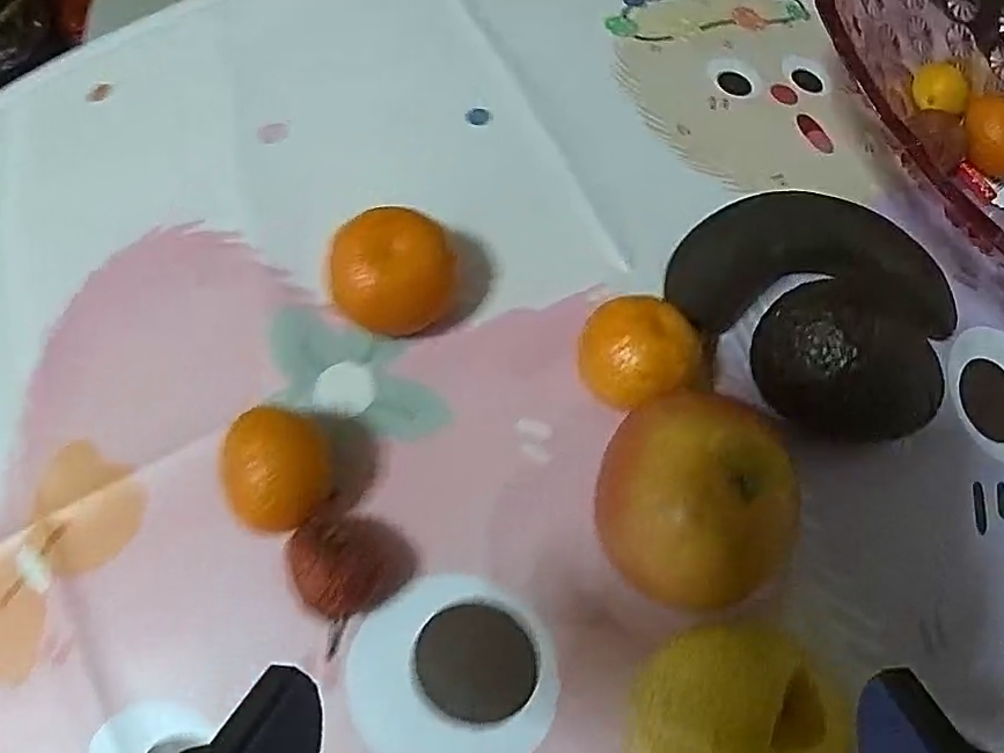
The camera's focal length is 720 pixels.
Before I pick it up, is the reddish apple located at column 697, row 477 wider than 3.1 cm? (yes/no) Yes.
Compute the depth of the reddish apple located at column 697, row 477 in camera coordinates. The camera is 18.8 cm from the reddish apple located at column 697, row 477.
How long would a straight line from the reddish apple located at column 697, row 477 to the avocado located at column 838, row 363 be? Around 7.2 cm.
